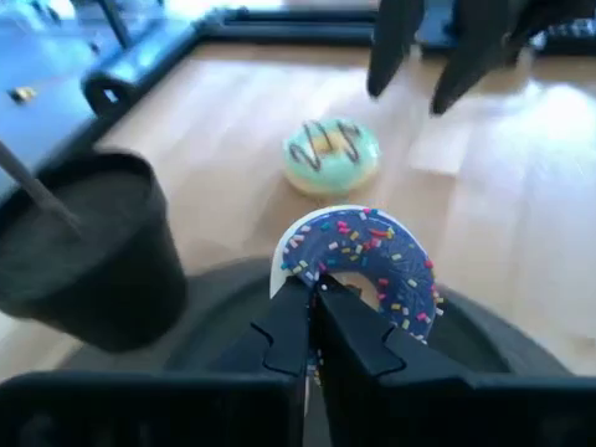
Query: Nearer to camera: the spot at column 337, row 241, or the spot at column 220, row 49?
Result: spot at column 337, row 241
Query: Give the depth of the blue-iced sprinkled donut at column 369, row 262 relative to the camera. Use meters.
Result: 0.107
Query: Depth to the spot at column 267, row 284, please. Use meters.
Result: 0.264
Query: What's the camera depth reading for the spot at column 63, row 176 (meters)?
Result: 0.270
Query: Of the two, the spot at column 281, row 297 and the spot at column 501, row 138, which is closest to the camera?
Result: spot at column 281, row 297
